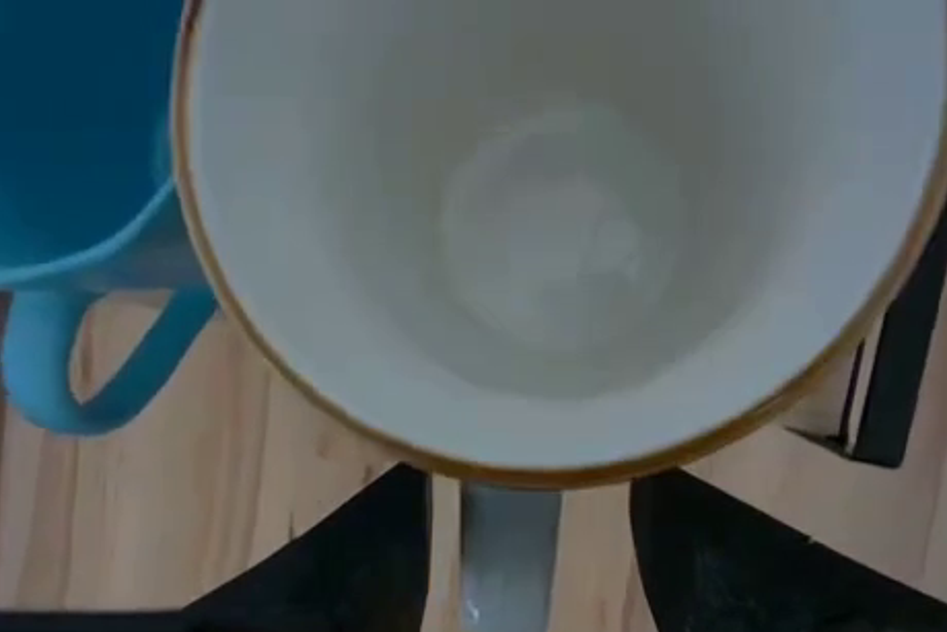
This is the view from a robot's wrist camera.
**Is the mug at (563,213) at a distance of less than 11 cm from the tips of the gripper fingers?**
yes

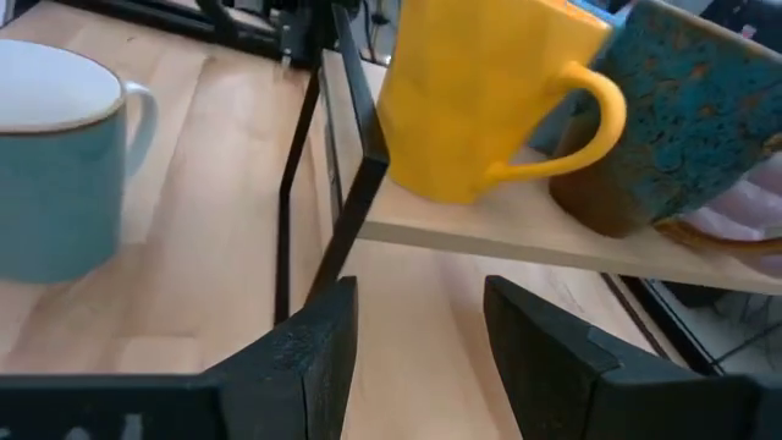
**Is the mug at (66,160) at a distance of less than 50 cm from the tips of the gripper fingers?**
yes

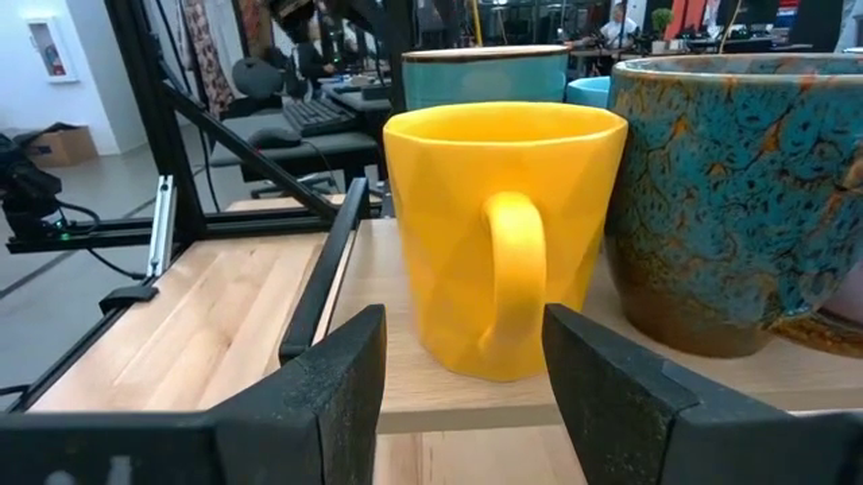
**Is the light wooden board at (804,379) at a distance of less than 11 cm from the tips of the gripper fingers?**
no

